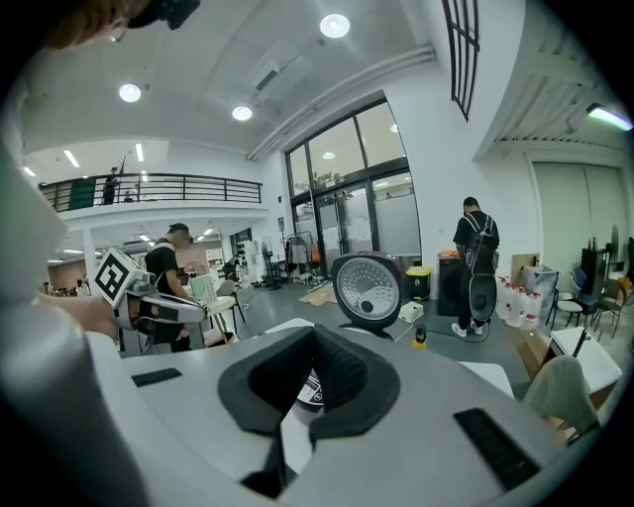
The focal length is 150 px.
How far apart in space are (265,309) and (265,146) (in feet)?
15.627

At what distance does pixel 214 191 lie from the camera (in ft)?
11.893

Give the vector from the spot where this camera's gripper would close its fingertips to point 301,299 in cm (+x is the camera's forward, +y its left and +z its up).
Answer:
(303.9, 25.6, -101.4)

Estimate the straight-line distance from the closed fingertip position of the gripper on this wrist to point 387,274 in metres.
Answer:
0.395

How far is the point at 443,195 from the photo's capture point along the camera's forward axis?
203.3 cm

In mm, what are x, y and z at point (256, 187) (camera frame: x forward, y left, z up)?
(4767, 1991, 2171)

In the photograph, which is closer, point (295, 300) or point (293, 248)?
point (295, 300)

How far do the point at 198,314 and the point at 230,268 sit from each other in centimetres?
513.3

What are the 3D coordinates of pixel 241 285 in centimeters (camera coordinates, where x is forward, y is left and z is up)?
(456.0, 237.4, -115.8)

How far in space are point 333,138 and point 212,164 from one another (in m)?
3.494

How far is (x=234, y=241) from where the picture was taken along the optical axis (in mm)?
5211

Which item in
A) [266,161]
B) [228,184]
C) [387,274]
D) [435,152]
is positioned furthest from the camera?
[266,161]

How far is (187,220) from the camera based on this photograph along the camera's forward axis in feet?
10.562

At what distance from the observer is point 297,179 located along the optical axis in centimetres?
439.4

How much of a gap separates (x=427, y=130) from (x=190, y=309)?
372.9 cm

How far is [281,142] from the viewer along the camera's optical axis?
4063 millimetres

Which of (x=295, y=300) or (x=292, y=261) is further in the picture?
(x=292, y=261)

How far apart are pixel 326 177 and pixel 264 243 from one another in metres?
2.751

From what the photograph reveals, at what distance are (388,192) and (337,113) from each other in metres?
2.461

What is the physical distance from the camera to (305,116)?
3176mm

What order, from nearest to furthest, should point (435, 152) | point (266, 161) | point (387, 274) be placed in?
1. point (387, 274)
2. point (435, 152)
3. point (266, 161)

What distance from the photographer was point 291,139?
3818mm

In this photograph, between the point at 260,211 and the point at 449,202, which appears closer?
the point at 449,202

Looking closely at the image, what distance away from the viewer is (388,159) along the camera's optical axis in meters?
2.738

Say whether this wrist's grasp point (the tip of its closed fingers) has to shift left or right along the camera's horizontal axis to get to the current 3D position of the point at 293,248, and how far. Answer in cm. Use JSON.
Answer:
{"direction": "left", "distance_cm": 55.2}

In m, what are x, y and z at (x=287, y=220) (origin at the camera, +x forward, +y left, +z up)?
(4.470, 0.792, 0.918)

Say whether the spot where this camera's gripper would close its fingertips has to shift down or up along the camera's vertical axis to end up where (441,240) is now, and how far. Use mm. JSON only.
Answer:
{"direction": "up", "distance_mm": 232}
